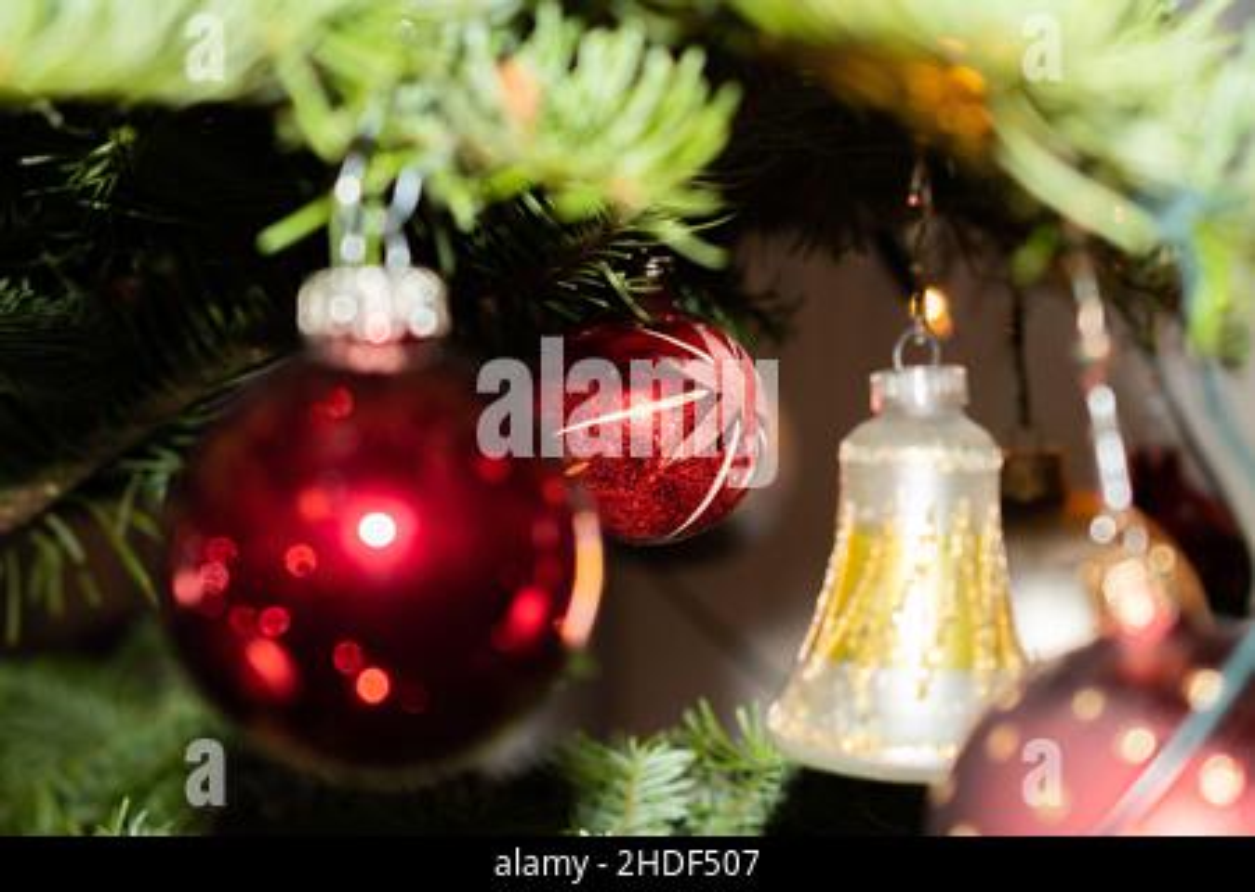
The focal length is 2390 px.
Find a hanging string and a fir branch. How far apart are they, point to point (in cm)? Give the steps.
Hanging string: pixel (916, 263), depth ≈ 41.5 cm
Fir branch: pixel (679, 779), depth ≈ 51.1 cm
Gap across the image ≈ 11.0 cm
Depth gap = 51.1 − 41.5 = 9.6 cm
Total distance = √(gap across the image² + depth gap²) = √(11.0² + 9.6²) = 14.6 cm
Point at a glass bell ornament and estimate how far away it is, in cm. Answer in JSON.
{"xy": [907, 589], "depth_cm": 39.3}
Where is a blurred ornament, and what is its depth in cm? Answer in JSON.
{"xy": [375, 539], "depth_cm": 32.0}
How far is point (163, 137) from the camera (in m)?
0.382
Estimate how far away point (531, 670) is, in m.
0.330
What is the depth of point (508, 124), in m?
0.327
